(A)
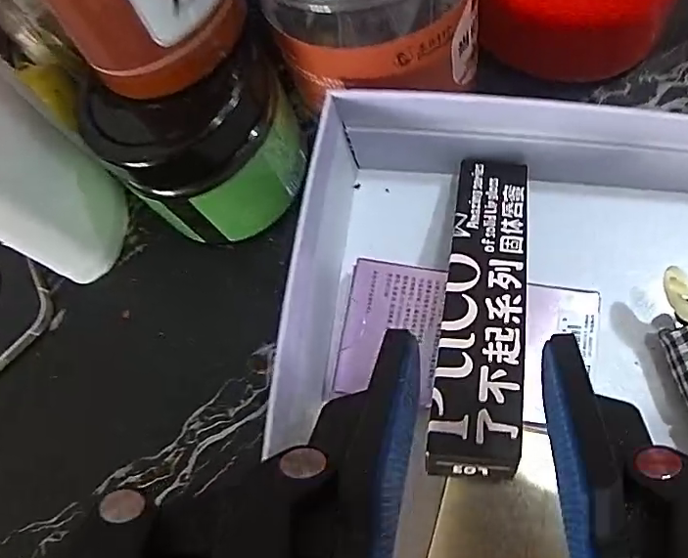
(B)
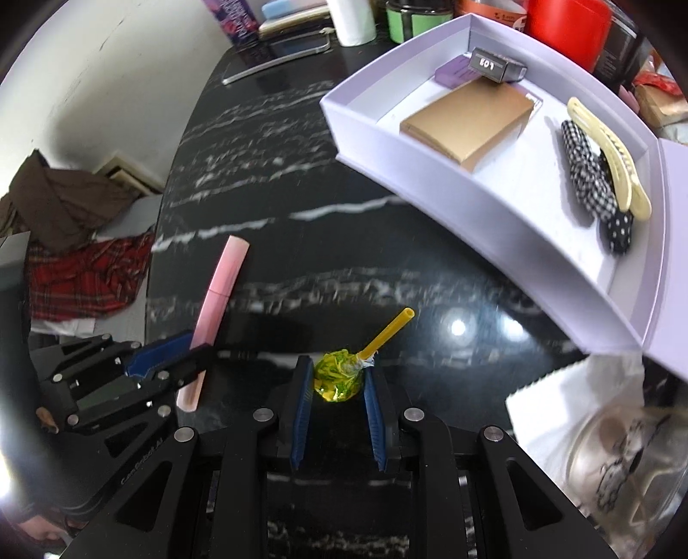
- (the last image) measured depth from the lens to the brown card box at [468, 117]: 0.12 m
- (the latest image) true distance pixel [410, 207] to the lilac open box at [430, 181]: 0.04 m
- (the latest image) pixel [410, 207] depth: 0.16 m
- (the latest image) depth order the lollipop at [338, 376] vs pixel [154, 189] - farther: pixel [154, 189]
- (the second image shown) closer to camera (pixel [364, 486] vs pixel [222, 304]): pixel [364, 486]
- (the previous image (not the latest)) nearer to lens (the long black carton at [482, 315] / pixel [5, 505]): the long black carton at [482, 315]
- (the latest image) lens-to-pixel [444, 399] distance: 0.13 m
